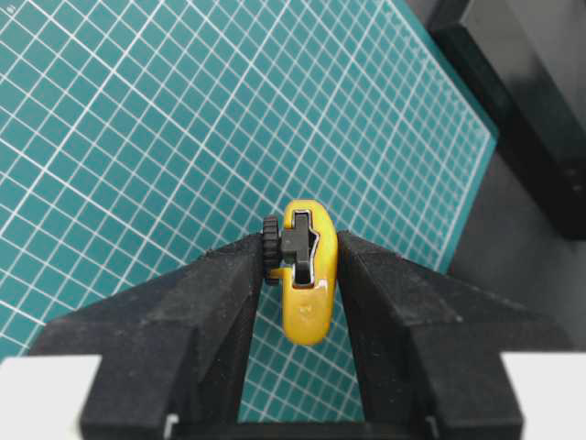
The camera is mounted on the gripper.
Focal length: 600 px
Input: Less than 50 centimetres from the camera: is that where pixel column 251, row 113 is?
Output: Yes.
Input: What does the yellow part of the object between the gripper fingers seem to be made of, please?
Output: It seems to be made of plastic.
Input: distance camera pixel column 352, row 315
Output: Roughly 13.8 centimetres.
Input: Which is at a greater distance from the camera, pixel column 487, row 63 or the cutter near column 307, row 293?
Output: Pixel column 487, row 63.
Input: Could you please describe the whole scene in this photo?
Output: Two dark gripper fingers reach in from the bottom and meet around a small yellow and black object. Beneath it is a teal surface marked with a grid of pale lines. A dark surface and a black, straight-edged object are visible towards the upper right.
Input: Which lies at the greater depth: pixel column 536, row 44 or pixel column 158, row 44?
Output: Pixel column 536, row 44.
